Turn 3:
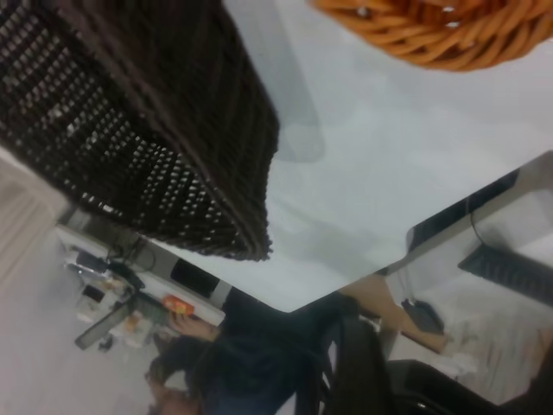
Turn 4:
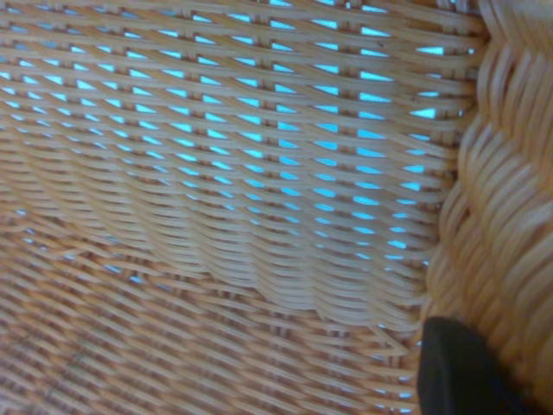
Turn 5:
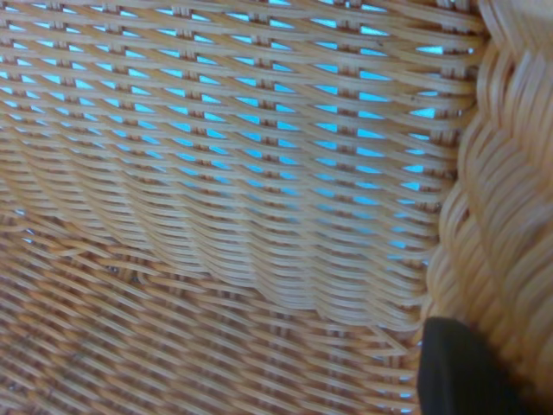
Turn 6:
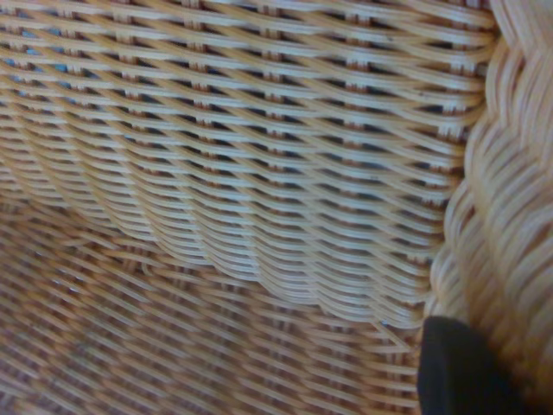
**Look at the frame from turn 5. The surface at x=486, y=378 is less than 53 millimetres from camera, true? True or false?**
False

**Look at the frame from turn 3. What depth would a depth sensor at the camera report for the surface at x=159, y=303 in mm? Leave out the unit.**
1215

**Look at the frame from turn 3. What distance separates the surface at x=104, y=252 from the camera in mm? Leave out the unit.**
1051

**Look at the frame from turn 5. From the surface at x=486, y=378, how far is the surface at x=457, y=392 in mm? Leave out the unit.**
8

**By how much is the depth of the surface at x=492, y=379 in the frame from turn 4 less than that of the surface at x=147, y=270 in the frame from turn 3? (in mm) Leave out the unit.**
965

